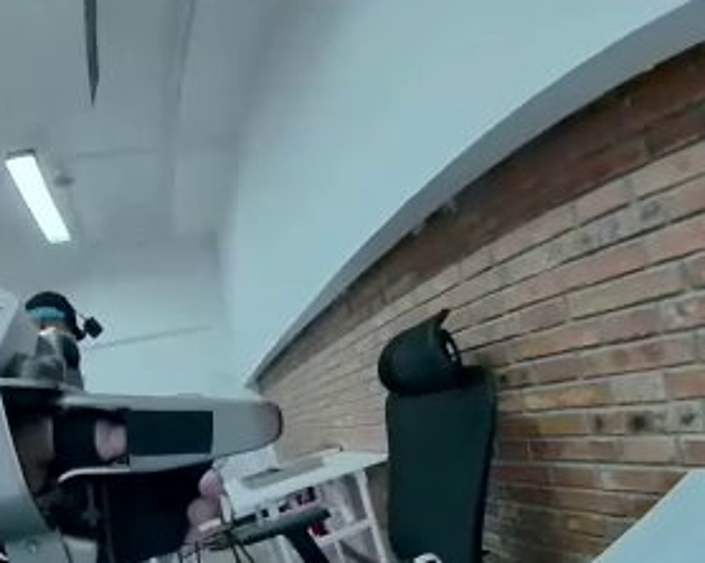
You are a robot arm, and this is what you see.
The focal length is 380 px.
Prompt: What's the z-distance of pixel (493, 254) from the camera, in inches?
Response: 34.1 in

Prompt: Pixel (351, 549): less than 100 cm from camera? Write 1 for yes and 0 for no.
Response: 0

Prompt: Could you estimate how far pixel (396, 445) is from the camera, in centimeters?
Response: 98.2 cm

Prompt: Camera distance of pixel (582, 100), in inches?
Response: 23.1 in

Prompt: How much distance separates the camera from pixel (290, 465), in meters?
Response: 1.607 m

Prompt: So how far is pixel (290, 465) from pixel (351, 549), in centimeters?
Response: 87.7 cm

